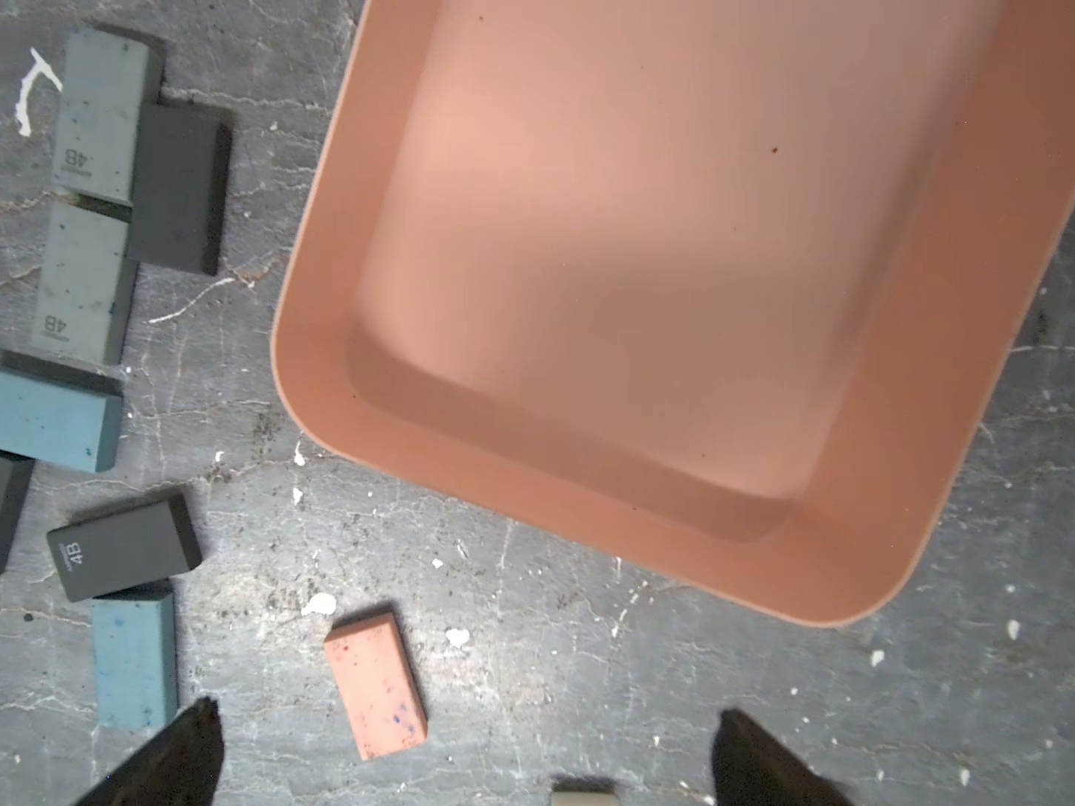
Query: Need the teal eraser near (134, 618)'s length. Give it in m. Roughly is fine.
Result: 0.05 m
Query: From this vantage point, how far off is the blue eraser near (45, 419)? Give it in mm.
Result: 165 mm
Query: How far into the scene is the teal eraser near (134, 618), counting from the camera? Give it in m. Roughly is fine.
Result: 0.17 m
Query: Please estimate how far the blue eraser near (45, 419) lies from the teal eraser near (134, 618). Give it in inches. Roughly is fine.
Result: 3 in
